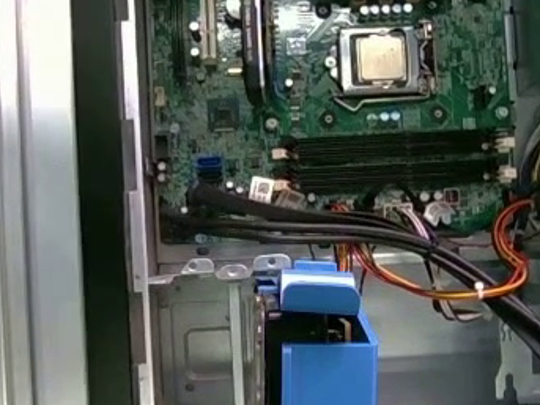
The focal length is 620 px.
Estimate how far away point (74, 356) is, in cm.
44.3
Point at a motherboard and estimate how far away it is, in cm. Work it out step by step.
Location: (328, 68)
Opposite edges: (150, 65), (505, 54)
Size in pixels = sqrt((505 - 150)**2 + (65 - 54)**2) = 355 px
Physical size ~ 24.3 cm
Distance = focal length * physical size / size in pixels = 620 * 24.3 / 355 = 42.4 cm
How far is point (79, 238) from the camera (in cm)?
27.0
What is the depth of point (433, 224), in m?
0.410
